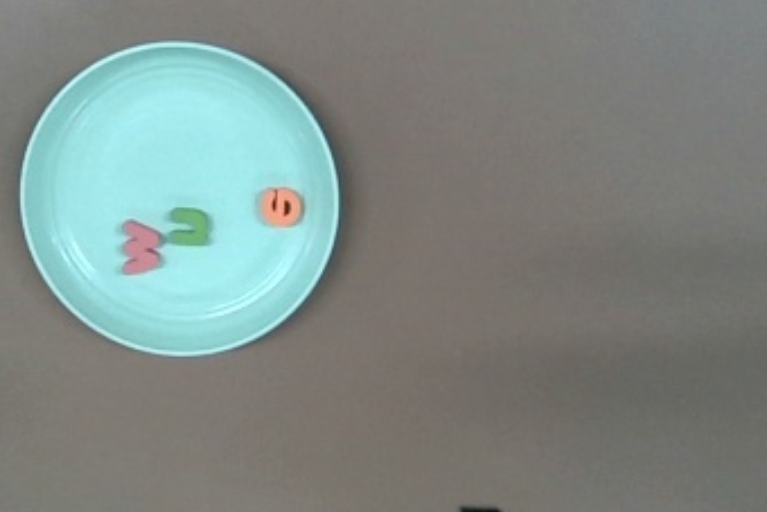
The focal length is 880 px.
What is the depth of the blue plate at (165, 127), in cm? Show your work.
Real size ≈ 19.8 cm
Edges: (21, 199), (337, 199)
Size in the image = 337 − 21 = 316 px
Depth = focal length × real size ÷ size in the image = 880 × 19.8 ÷ 316 = 55.1 cm
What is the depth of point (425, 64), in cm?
54.5
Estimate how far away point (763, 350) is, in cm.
57.0
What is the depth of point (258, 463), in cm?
60.2
